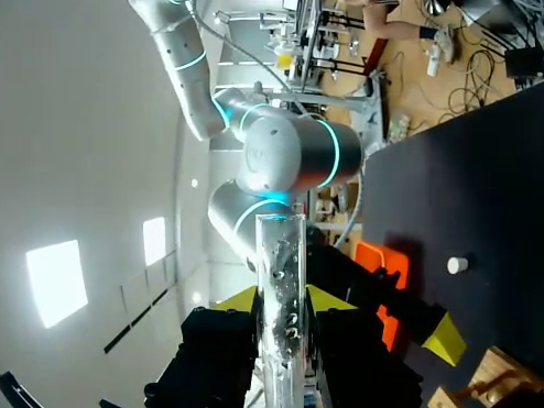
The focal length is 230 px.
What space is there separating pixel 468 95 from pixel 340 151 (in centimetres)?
121.4

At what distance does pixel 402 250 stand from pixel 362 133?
6.783 feet

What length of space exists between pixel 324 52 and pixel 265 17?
6.068ft

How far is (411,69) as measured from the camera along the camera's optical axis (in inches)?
53.20

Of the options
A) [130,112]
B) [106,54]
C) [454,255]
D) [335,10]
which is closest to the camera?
[454,255]

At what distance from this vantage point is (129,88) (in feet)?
6.626

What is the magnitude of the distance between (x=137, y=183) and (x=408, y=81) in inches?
116.89

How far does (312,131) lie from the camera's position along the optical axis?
28.2 cm

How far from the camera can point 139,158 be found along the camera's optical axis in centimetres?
248.8

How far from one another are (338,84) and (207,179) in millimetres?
3521

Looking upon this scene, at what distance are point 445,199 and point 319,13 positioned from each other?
194.1cm

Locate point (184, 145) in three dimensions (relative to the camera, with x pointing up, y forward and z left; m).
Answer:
(0.978, 3.678, 1.483)

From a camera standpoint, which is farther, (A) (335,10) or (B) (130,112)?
(A) (335,10)

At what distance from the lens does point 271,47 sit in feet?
14.680

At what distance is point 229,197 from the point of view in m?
0.340

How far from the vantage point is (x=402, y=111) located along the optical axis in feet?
5.191

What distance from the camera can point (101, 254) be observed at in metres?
1.791

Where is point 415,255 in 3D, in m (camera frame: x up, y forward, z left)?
(-0.097, 0.368, -0.265)

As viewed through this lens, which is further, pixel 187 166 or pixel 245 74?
pixel 245 74

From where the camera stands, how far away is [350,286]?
7.55 inches

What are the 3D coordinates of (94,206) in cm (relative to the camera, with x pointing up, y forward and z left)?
(-2.7, 170.0, 163.8)

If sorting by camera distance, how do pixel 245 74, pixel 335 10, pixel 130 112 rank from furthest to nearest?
pixel 245 74 → pixel 335 10 → pixel 130 112
